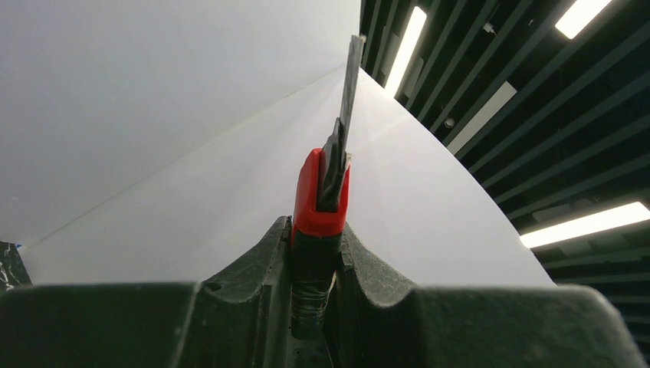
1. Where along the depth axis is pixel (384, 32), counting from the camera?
331.3 centimeters
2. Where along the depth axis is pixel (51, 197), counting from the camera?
69.8 centimeters
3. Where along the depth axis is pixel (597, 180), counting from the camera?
212.9 centimeters
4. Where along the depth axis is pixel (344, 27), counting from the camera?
88.0 centimeters
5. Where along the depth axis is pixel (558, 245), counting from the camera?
258.2 centimeters
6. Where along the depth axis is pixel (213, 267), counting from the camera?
76.7 centimeters
